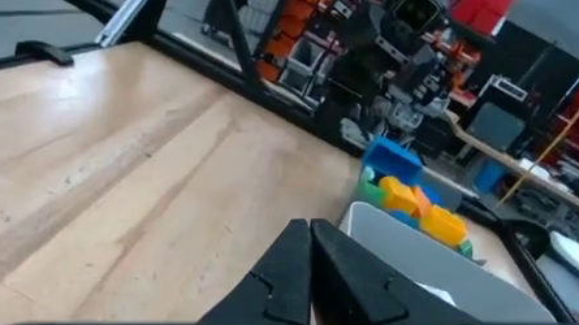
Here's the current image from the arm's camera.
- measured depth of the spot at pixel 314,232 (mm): 96
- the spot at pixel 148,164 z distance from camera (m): 0.416
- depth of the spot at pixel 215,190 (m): 0.437
